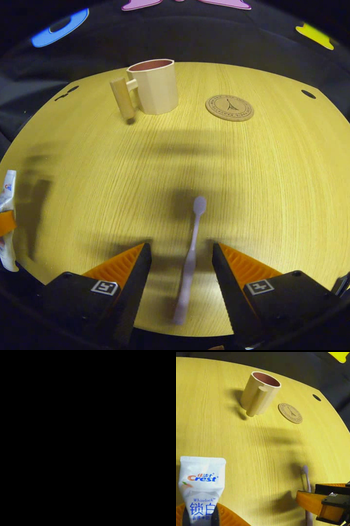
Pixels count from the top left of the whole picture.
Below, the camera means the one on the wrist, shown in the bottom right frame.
Q: Need the farther of the round cork coaster at (290, 413) and the white toothpaste tube at (201, 481) from the camera.
A: the round cork coaster
Q: hey which is further back, the beige cup at (257, 392) or the spot at (222, 370)
A: the spot at (222, 370)
Q: Out of the spot at (244, 509) and the spot at (246, 376), which is closer in?
A: the spot at (244, 509)
Q: Tell me which of the spot at (239, 415) and the spot at (250, 456) sits nearer to the lens.
A: the spot at (250, 456)
Q: Taking the spot at (209, 441) as the closer one, how much farther is the spot at (311, 406)? A rough figure will do.
A: ~33 cm
Q: Please determine how far apart the spot at (222, 370) and the white toothpaste tube at (201, 481) are. A rough figure will do.
A: ~47 cm
Q: How far is the beige cup at (257, 392) from the round cork coaster at (290, 413)? A rough figure will do.
A: ~21 cm
Q: Please determine how far apart the spot at (246, 376) and the spot at (311, 406) are. A rough figure will do.
A: ~31 cm
